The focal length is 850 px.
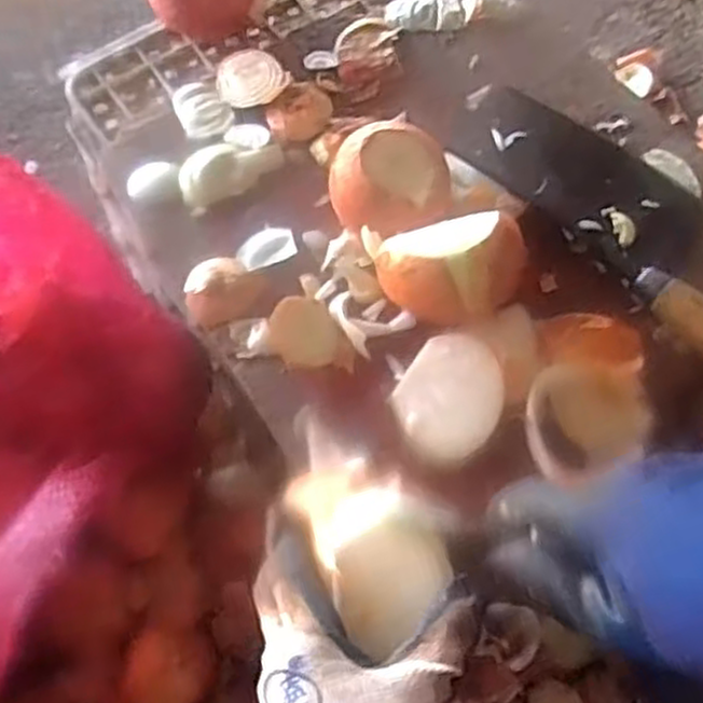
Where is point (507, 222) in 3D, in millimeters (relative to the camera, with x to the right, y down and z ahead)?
(91, -75, 494)

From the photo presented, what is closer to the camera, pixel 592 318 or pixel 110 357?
pixel 592 318

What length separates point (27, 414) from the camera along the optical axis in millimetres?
635

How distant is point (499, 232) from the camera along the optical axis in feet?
1.597

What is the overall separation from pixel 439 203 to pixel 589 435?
0.167 meters

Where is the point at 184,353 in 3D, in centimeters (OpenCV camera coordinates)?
(-12.9, 0.1, 66.3)

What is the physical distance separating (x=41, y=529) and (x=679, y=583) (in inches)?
16.53

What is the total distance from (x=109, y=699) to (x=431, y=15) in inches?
22.47

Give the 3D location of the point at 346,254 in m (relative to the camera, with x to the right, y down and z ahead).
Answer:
(-0.003, -0.062, 0.542)

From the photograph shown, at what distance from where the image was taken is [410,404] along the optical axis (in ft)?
1.613

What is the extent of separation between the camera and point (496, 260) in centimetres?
48.6

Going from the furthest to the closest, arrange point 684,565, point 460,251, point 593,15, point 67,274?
point 593,15 → point 67,274 → point 460,251 → point 684,565

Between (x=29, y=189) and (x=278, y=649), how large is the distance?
0.373m

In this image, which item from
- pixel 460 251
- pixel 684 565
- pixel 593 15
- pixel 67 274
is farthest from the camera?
pixel 593 15

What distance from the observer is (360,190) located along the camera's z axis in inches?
20.45

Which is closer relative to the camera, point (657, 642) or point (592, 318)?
point (657, 642)

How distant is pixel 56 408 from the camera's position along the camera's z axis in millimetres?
641

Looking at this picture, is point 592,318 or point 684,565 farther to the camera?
point 592,318

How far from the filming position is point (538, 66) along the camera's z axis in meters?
0.616

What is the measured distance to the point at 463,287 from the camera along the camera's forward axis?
48.3cm

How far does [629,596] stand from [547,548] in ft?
0.143

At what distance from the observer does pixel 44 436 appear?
64.0 centimetres

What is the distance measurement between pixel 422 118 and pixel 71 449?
355mm
